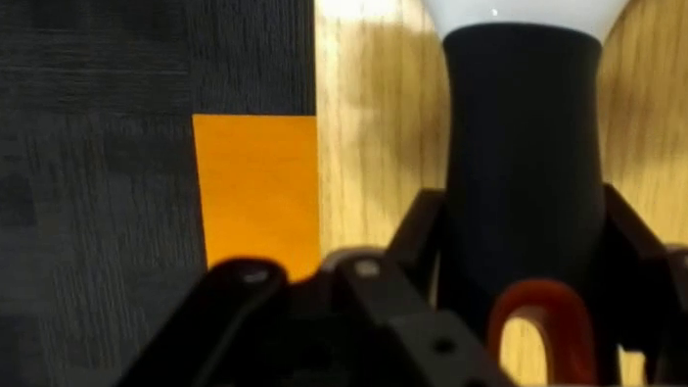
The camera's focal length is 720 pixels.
How far away does the point at (44,204) sit from the point where this was shot? Measure in m.
1.176 m
The point at (114,221) and the point at (421,144): which one is nearer to the camera?
the point at (421,144)
Which has the larger depth value, the point at (157,304) or the point at (685,52)?
the point at (157,304)
How far is the point at (677,260) from me, looking through this camera? Measure in m.
0.124 m
What depth would a depth sensor at the camera report for the point at (63,350)? Measure in m.
1.294 m
Now find how far the point at (63,350) is from the point at (114,221). Measure in m.
0.283 m
how far away is the point at (677,260) from the point at (685,52)
Measure in m.
0.163 m
